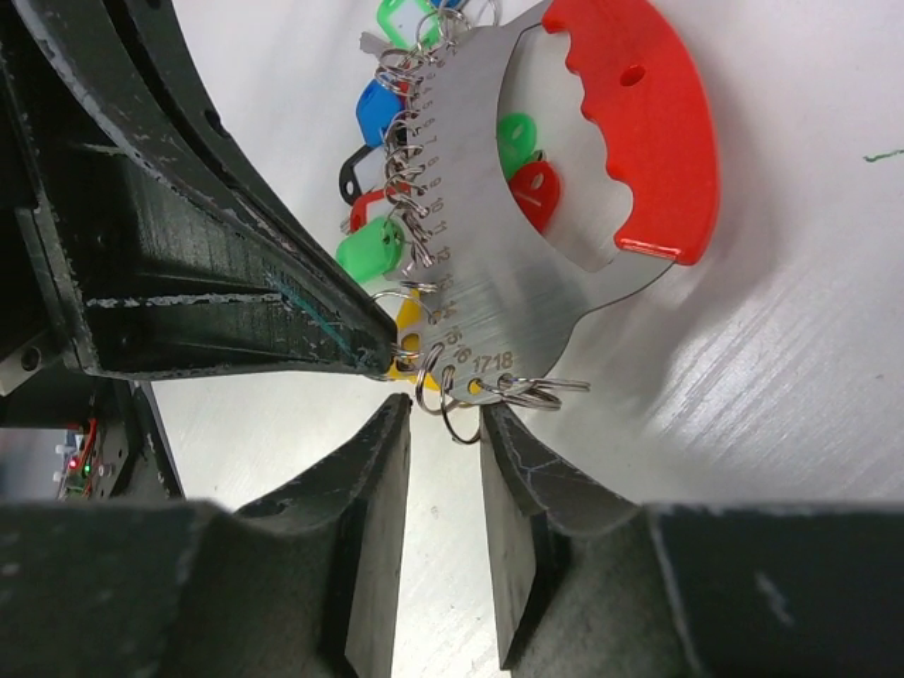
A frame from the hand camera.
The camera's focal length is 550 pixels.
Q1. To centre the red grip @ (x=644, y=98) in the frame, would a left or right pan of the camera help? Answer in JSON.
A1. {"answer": "right"}

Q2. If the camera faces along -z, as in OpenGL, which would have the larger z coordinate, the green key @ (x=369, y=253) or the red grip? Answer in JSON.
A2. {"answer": "the red grip"}

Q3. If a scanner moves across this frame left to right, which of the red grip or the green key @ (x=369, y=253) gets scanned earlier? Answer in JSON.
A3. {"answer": "the green key"}

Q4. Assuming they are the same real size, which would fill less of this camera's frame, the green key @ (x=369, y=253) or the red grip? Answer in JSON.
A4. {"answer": "the green key"}

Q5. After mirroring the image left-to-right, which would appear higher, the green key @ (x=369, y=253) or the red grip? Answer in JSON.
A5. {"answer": "the red grip"}

